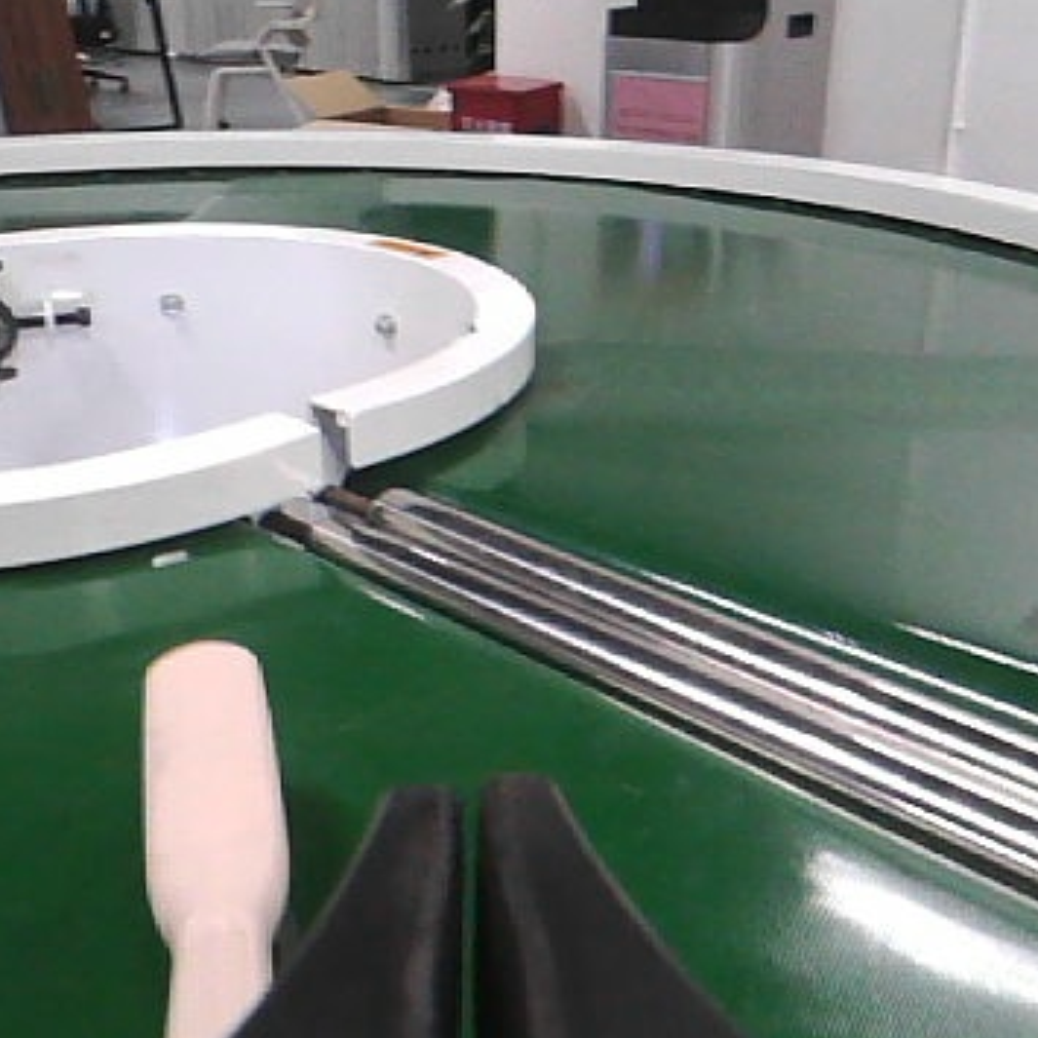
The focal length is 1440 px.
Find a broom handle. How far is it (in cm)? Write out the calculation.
Position in the image: (217, 834)
Opposite edges: (147, 872), (288, 867)
Size in the image = sqrt((288 - 147)**2 + (872 - 867)**2) = 141 px
Real size ~ 3.8 cm
Depth = focal length * real size / size in the image = 1440 * 3.8 / 141 = 38.8 cm
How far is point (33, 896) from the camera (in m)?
0.458
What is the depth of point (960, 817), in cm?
48.9
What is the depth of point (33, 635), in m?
0.617
